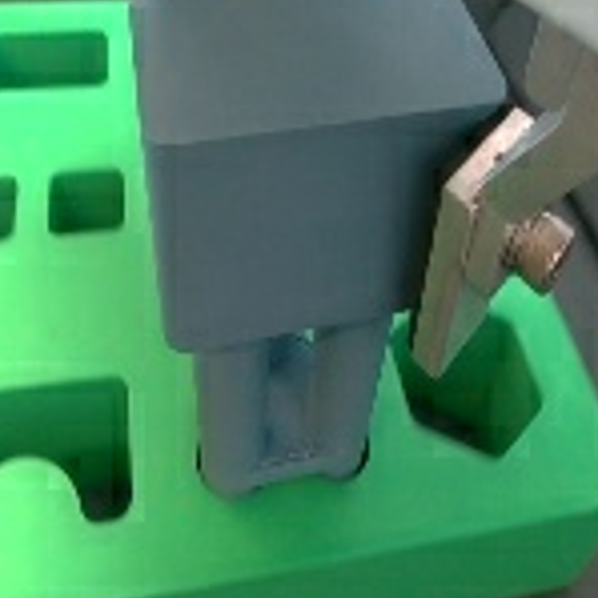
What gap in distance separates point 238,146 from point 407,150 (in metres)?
0.031

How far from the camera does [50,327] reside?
203 mm

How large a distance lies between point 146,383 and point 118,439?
0.091 ft

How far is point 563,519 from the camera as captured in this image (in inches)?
7.48

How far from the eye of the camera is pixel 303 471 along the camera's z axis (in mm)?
180

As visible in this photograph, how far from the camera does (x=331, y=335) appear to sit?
0.154 metres

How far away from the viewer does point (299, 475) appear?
18.1 centimetres

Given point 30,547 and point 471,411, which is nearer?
point 30,547

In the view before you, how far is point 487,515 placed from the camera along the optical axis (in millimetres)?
185

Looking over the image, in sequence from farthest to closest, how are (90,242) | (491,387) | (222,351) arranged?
(491,387) > (90,242) > (222,351)

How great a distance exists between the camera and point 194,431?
189 millimetres

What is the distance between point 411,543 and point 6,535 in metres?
0.112

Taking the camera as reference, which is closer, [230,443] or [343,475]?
[230,443]

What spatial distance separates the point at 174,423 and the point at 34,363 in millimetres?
48

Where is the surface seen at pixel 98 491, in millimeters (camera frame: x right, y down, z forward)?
(-74, 53, 227)

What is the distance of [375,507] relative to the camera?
183 millimetres

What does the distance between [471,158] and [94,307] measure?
0.141 m

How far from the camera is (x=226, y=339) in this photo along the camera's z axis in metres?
0.136

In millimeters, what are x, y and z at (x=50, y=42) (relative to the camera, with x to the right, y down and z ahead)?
(-113, -87, 285)

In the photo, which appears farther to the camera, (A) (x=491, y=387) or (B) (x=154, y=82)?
(A) (x=491, y=387)

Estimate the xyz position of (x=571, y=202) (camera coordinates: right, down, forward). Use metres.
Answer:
(0.150, -0.040, 0.346)

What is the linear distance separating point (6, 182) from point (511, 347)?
0.638 feet

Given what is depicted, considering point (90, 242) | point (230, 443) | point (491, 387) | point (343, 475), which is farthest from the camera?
point (491, 387)
